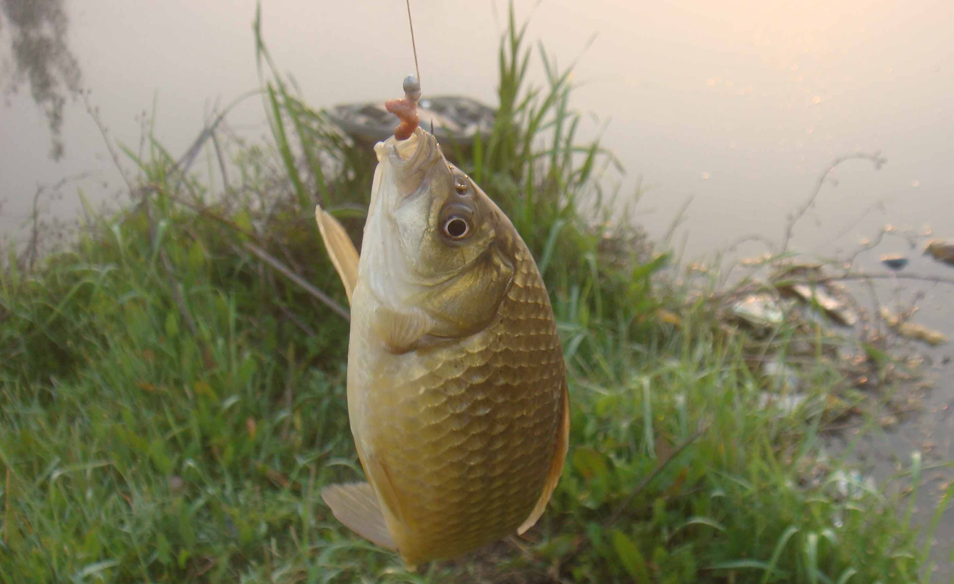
Query: Please work out how wide the crucian carp is.
Result: To fit around the crucian carp, the fingers should spread 0.059 metres.
Query: What depth does the camera see the crucian carp at?
Result: The depth at the crucian carp is 0.268 metres.
